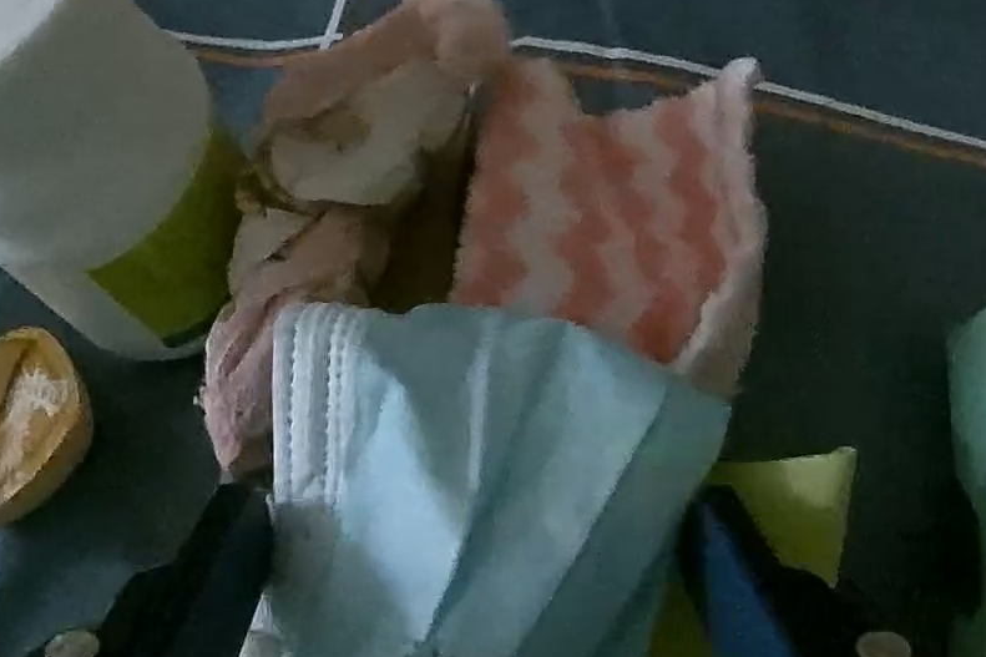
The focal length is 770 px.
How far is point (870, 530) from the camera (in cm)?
15.0
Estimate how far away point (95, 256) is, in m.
0.13
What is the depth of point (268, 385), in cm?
13.9
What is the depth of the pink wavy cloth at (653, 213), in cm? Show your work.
True span ≈ 6.0 cm
Opposite edges: (471, 182), (764, 233)
Apparent span = √((764 - 471)² + (233 - 182)²) = 297 px
Distance from the camera = focal length · true span / apparent span = 770 · 6.0 / 297 = 15.6 cm
